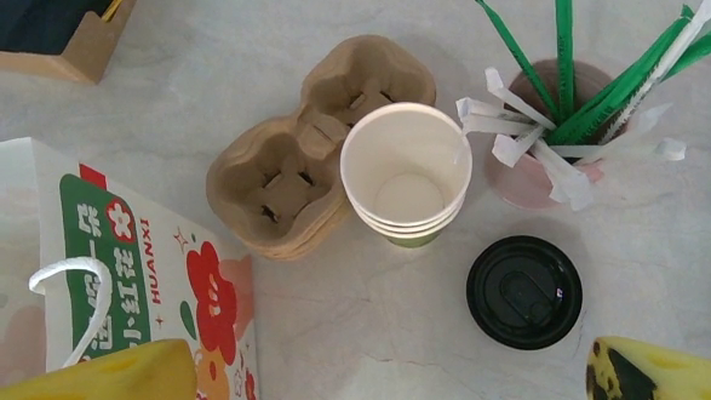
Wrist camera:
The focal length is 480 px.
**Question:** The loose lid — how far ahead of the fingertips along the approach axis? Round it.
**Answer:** 25 centimetres.

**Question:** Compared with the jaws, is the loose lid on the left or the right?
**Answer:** Right.

